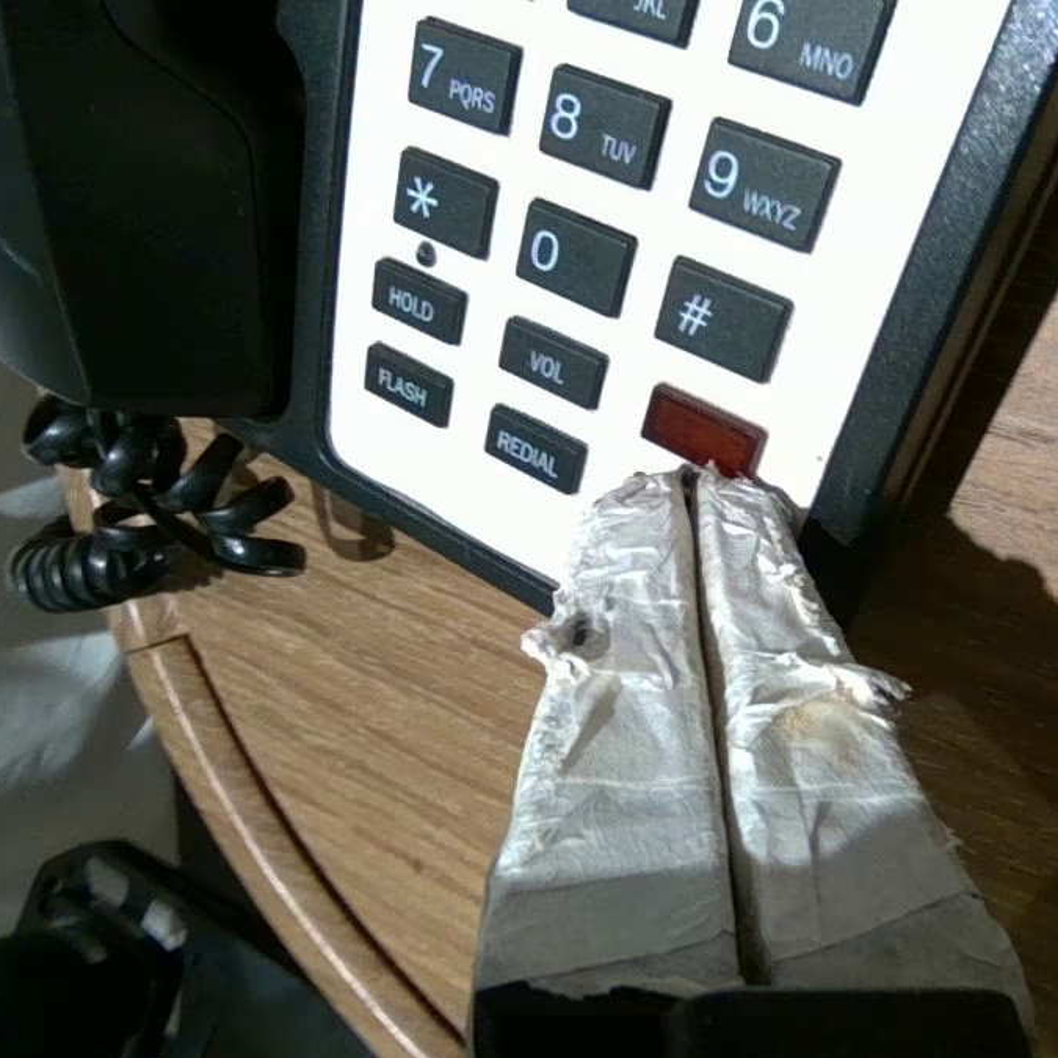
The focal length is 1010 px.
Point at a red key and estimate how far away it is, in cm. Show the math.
Location: (702, 431)
Opposite edges: (648, 409), (759, 460)
Span in pixels = √((759 − 648)² + (460 − 409)²) = 122 px
Physical span ≈ 1.4 cm
Depth = focal length × physical span ÷ span in pixels = 1010 × 1.4 ÷ 122 = 11.6 cm
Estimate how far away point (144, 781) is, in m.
0.684
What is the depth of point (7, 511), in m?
0.547
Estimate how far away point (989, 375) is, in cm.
12.9
